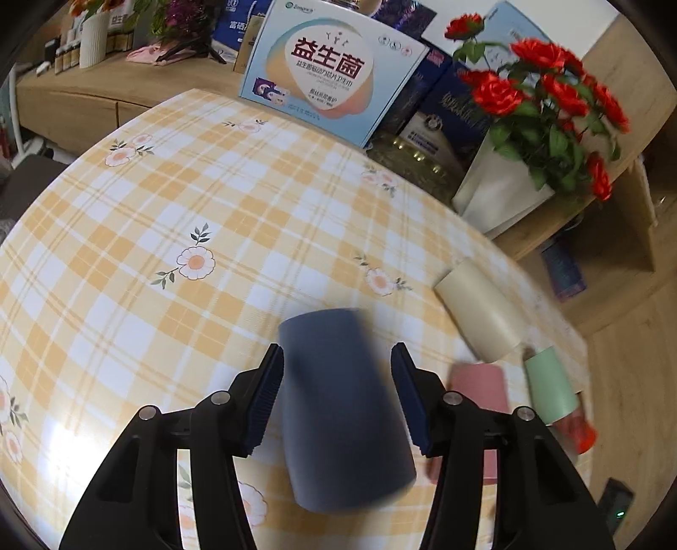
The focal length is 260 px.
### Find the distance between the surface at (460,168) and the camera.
About 0.579 meters

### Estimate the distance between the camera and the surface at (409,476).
About 0.092 meters

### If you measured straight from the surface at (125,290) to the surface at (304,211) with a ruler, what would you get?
About 0.181 meters

